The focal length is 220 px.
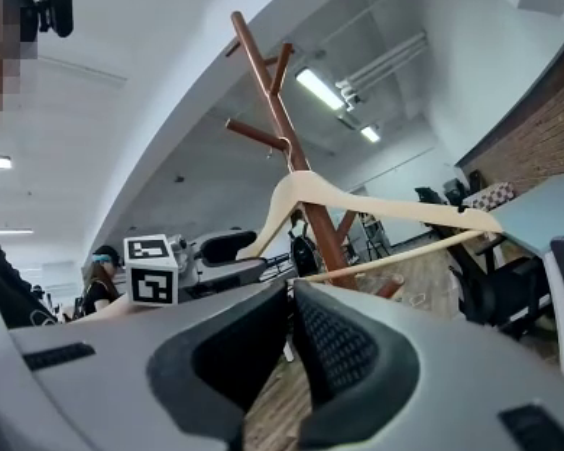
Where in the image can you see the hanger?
(368,204)

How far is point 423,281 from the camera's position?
105.17 inches

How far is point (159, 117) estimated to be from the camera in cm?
125.2

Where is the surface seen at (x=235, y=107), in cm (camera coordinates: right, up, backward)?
(-64.6, 152.7, -257.6)

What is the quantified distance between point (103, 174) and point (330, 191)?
3238 mm

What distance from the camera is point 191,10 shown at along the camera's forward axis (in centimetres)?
100.9

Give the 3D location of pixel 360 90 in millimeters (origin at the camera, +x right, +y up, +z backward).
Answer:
(1068, 1777, -2444)

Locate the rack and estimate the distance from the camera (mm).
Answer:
(272, 112), 344 mm

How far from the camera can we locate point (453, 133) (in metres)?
2.971

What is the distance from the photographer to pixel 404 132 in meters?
4.266

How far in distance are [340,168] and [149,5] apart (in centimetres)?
465.3

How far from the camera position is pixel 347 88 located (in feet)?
7.613

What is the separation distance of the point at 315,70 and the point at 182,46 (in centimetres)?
151.4

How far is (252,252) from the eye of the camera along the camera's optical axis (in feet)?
1.162

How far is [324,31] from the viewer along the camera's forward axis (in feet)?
5.529

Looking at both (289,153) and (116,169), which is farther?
(116,169)

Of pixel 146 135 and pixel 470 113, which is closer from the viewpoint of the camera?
pixel 146 135

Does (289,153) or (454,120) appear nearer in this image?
(289,153)

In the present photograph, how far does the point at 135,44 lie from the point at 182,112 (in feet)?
4.400
